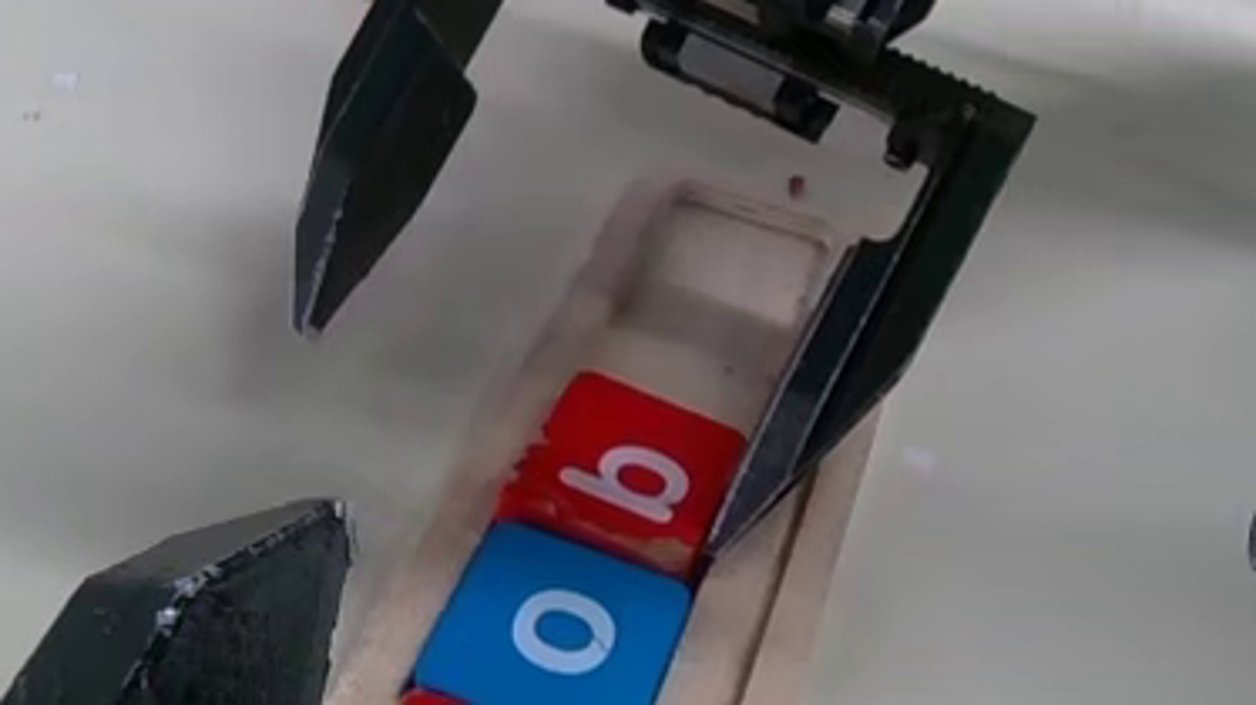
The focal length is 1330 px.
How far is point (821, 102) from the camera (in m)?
0.22
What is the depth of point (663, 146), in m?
0.27
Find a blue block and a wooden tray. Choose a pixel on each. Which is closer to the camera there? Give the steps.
Blue block: at (555, 636), depth ≈ 18.4 cm
Wooden tray: at (690, 300), depth ≈ 24.0 cm
Comparison: 18.4 < 24.0
Closer: blue block
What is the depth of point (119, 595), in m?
0.07
